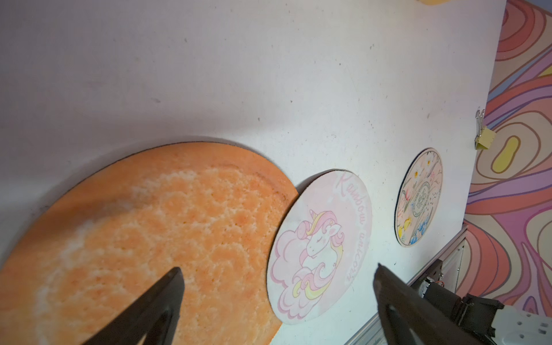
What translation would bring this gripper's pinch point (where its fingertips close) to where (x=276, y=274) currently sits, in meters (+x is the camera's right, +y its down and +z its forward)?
(0.001, 0.048, 0.098)

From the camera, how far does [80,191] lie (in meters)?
0.104

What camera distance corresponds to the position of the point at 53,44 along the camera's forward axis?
0.093 meters

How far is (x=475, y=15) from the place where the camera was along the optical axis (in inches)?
13.68

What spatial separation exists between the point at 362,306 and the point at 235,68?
369 mm

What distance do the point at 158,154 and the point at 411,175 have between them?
358 mm

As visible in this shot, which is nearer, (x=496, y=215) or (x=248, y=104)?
(x=248, y=104)

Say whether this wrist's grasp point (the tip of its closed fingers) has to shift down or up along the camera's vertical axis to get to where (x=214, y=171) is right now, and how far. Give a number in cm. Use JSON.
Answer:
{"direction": "up", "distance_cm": 4.9}

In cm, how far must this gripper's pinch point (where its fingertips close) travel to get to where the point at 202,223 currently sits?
7.4

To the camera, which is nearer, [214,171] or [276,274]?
[214,171]

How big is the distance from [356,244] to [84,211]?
0.282 metres

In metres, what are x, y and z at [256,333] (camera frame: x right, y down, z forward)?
(-0.019, 0.154, 0.194)

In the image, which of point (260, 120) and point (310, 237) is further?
point (310, 237)

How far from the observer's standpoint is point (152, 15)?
11.1 cm

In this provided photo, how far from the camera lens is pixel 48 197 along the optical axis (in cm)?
10.2

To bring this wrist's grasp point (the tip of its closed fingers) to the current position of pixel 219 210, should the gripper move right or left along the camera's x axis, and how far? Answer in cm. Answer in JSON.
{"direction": "left", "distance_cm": 4.3}

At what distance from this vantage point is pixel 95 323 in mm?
118

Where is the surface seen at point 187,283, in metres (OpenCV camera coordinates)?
(-0.066, 0.080, 0.145)

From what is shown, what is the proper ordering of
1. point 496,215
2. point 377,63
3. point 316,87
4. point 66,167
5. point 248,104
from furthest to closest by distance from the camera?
point 496,215 → point 377,63 → point 316,87 → point 248,104 → point 66,167

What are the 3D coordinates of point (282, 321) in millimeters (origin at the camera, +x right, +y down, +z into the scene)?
(8, 156, 213)

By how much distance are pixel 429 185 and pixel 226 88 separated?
16.06 inches

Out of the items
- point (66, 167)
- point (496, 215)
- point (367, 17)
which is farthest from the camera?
point (496, 215)

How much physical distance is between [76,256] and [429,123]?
1.460ft

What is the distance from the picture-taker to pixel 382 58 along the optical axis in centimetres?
22.8

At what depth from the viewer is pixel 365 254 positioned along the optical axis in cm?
28.8

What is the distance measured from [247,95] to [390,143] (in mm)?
220

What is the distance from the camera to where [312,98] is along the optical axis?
183 millimetres
